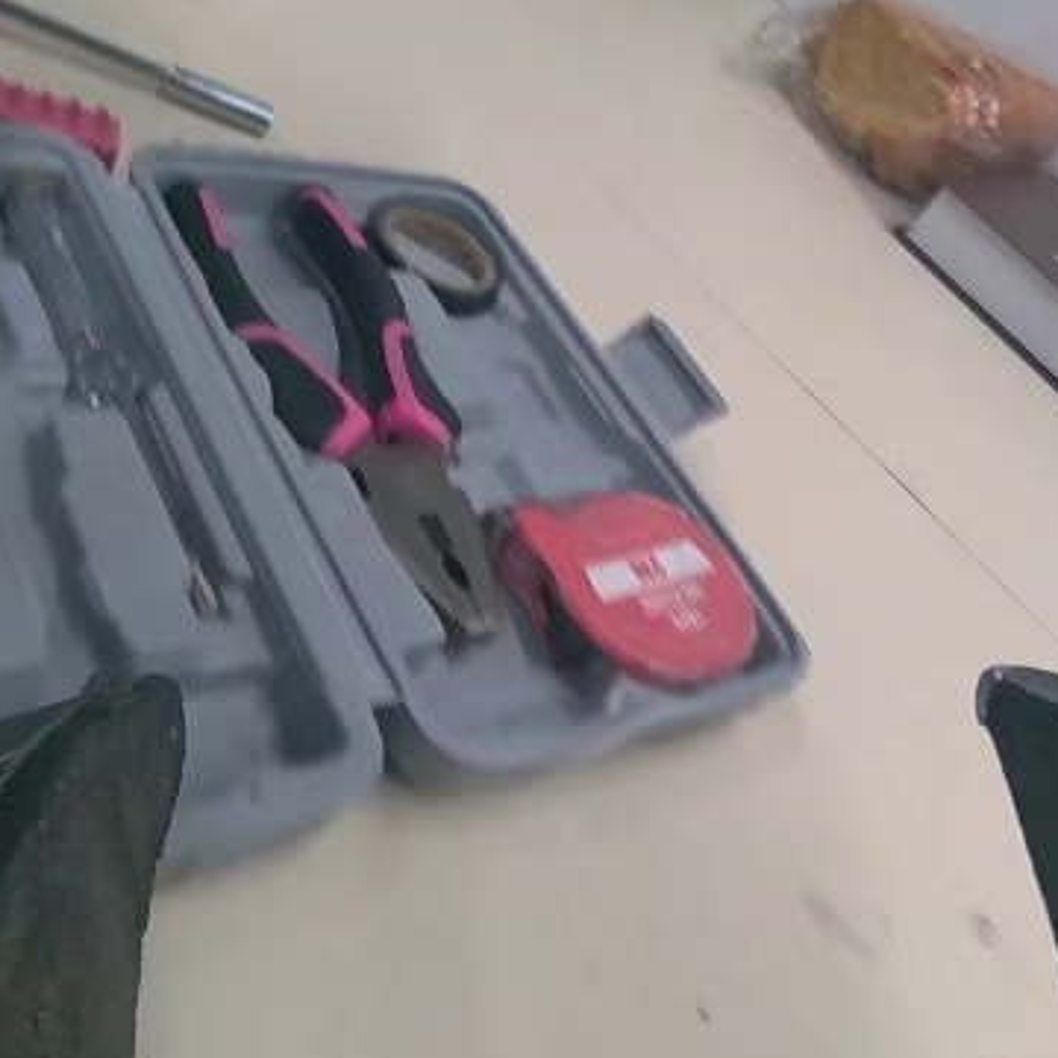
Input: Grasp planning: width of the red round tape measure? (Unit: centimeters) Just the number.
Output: 6.1
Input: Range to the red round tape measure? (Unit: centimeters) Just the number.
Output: 27.4
